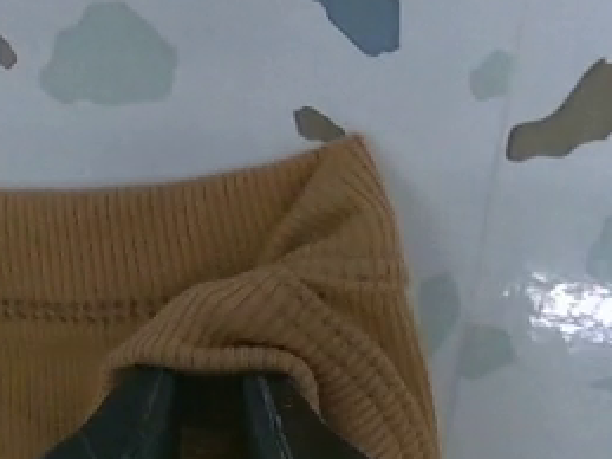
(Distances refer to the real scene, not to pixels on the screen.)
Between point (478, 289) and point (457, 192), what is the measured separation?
16mm

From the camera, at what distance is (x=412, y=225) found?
0.146m

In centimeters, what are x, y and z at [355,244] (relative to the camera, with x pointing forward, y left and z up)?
(13.7, -0.7, -0.2)

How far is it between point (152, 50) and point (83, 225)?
0.098ft

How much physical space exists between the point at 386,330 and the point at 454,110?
0.034 meters

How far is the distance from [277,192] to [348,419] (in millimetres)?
36

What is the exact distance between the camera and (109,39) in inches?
5.57

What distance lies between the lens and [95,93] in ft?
0.473

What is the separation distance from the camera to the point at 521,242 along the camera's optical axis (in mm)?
146

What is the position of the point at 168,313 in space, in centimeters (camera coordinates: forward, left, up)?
(13.7, 2.0, -1.2)

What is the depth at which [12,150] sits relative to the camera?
5.82 inches

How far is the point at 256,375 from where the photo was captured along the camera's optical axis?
0.127 m

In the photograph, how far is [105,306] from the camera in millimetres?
149

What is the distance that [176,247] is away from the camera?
146mm

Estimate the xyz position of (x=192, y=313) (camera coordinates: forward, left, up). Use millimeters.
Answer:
(134, 17, -12)

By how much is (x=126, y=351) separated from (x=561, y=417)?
0.071 meters

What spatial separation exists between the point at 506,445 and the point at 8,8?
0.106m

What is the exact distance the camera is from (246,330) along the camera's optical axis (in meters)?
0.132
